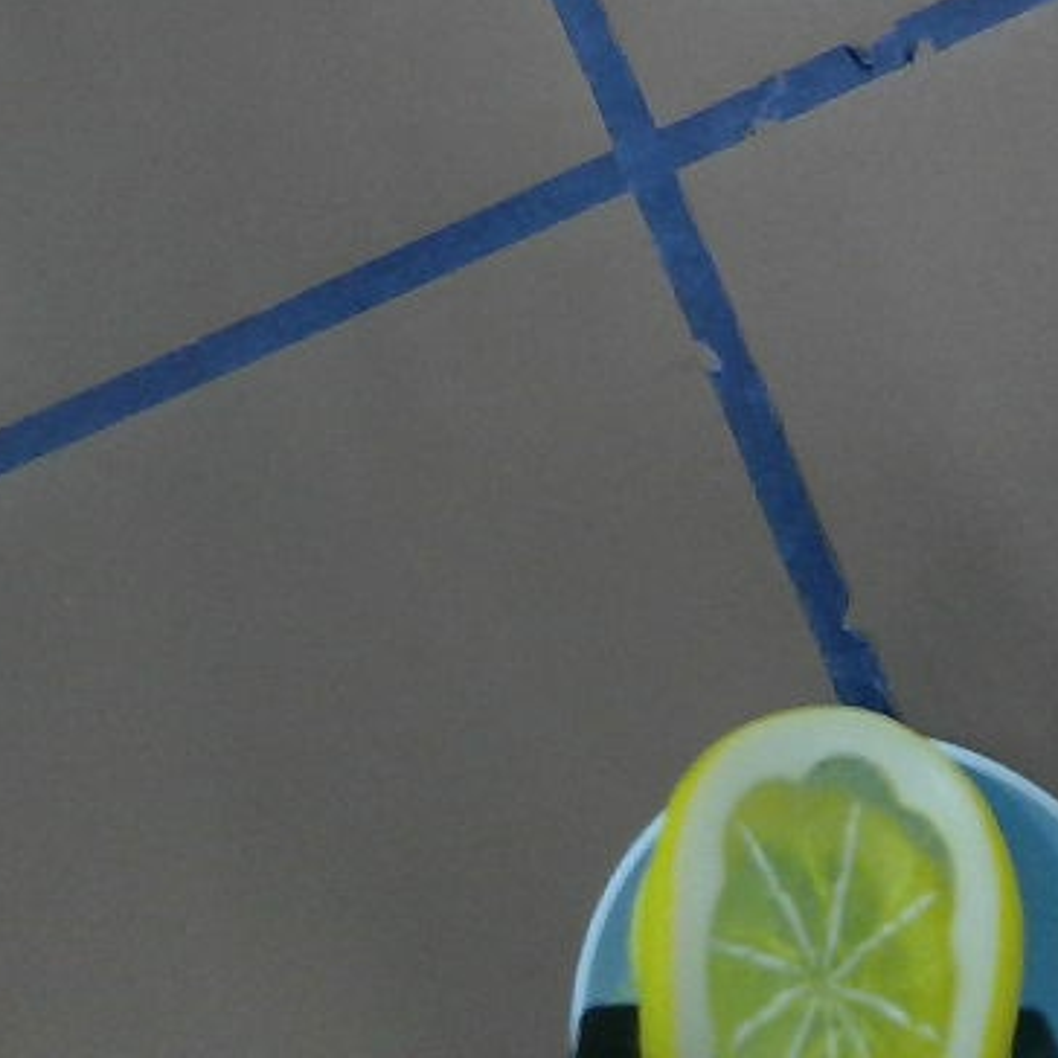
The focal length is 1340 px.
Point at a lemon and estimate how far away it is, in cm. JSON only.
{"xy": [829, 899], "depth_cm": 15.6}
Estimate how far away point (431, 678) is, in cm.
26.9
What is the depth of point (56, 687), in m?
0.284
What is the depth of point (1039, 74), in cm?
26.8
